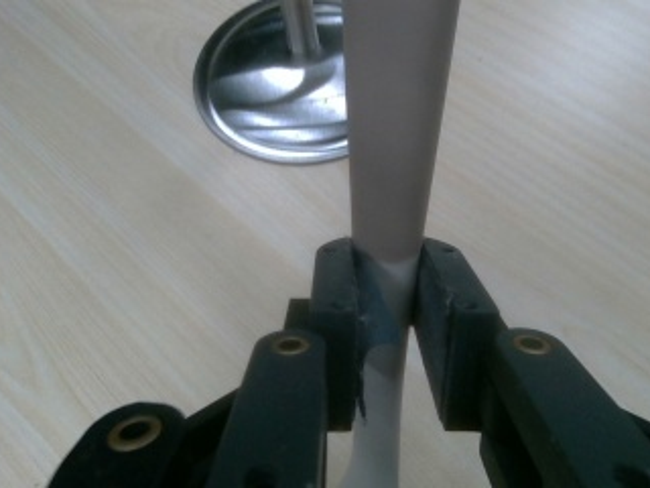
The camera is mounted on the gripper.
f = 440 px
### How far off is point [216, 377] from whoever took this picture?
0.216 m

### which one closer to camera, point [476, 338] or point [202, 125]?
Point [476, 338]

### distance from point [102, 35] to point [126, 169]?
0.116 m

